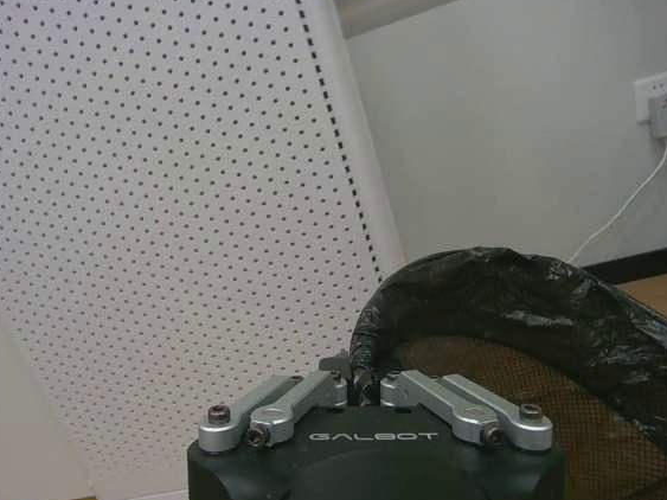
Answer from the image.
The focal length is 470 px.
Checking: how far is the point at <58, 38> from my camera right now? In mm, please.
510 millimeters
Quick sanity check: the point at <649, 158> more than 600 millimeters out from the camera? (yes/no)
yes
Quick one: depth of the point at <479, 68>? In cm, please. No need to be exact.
97 centimeters
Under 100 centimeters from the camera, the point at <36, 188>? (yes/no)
yes
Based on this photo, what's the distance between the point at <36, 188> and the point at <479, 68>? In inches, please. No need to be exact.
33 inches
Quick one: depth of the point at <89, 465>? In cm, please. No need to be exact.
70 centimeters
